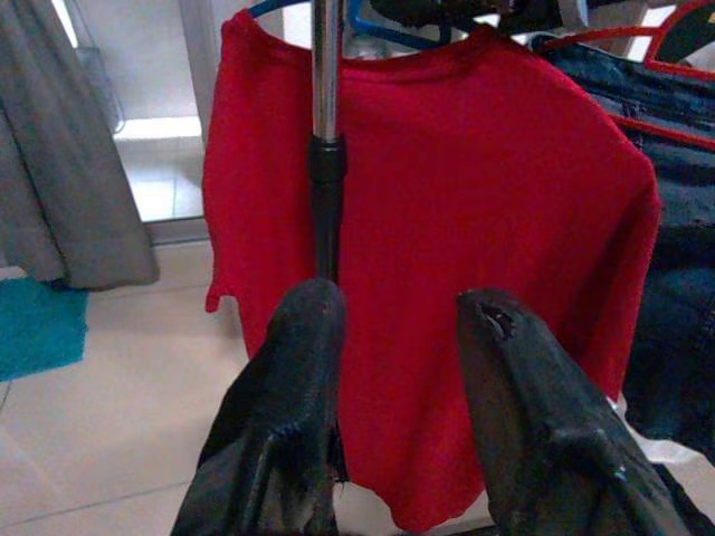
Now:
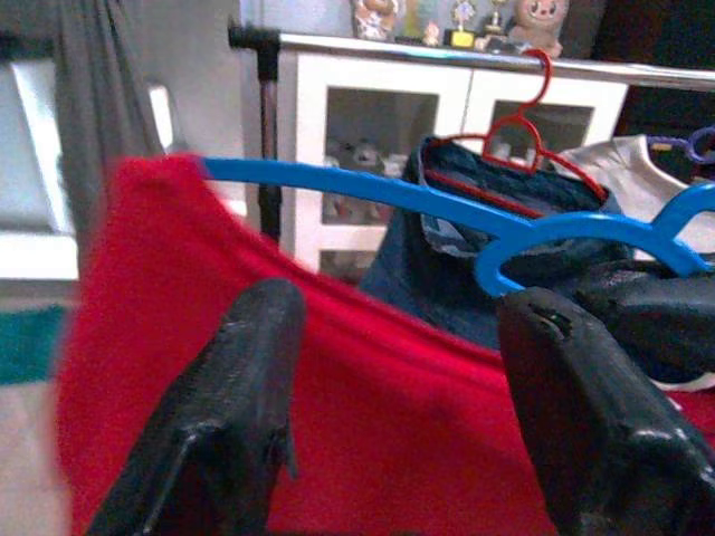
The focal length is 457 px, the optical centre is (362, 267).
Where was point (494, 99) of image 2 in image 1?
out of view
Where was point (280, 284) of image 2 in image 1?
on the gripper
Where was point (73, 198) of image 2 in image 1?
out of view
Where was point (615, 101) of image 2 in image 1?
out of view
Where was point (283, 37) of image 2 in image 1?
out of view
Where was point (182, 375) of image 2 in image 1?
on the gripper
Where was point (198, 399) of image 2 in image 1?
on the gripper
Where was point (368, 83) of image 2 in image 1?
out of view
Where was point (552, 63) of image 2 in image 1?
out of view
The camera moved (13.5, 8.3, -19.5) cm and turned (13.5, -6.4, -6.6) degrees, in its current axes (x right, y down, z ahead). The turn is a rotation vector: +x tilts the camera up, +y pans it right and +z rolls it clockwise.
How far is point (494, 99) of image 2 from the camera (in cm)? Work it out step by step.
Match in image 1: out of view, so can't triangulate
Estimated depth ~ 93.0 cm
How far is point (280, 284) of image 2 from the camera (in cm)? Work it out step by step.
Match in image 1: it moves with the camera, so can't triangulate
Estimated depth ~ 9.3 cm
